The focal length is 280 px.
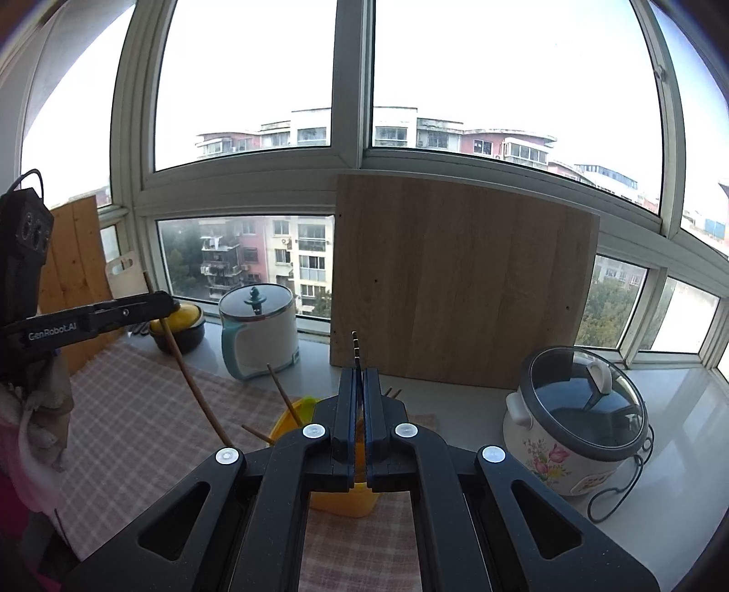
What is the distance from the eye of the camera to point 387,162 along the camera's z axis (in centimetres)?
53.0

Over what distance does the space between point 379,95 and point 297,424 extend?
63.8 centimetres

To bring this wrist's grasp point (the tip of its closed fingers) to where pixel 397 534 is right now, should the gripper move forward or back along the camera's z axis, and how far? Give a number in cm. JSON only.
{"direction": "forward", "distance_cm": 15.2}

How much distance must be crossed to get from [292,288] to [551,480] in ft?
2.360

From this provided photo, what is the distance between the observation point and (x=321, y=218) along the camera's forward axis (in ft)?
2.091

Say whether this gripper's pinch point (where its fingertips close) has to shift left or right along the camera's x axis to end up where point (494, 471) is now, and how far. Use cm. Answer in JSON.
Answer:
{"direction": "right", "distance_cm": 3.5}

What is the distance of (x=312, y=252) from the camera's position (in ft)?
2.243

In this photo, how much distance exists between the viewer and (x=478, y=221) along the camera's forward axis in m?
0.466

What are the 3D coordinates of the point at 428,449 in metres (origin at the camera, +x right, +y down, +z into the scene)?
(0.019, 0.041, 0.069)

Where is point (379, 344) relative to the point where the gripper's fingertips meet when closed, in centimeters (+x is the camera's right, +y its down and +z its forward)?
(4.2, 5.0, 45.2)

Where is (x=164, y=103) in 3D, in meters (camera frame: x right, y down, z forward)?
(-0.580, -0.595, 0.516)

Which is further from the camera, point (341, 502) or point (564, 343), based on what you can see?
point (564, 343)

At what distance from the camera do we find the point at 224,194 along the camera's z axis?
0.583 metres

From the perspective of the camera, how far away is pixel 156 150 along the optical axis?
1.920ft

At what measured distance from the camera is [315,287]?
2.380 ft

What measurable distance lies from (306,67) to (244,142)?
23.4cm

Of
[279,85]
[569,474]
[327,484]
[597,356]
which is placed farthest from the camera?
[279,85]

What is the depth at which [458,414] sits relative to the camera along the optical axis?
19.39 inches

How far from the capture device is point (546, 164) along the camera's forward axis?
473 millimetres

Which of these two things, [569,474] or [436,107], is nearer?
[569,474]

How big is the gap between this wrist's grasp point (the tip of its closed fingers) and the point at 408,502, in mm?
332

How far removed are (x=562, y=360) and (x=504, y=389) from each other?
0.564ft

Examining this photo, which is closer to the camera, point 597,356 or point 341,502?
point 341,502

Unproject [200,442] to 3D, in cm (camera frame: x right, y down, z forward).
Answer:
(-28.1, 24.7, 39.5)

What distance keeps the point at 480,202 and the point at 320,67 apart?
0.456 meters

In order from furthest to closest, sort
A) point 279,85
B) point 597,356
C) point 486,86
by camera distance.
point 279,85 → point 486,86 → point 597,356

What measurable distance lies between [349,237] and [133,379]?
2.012 ft
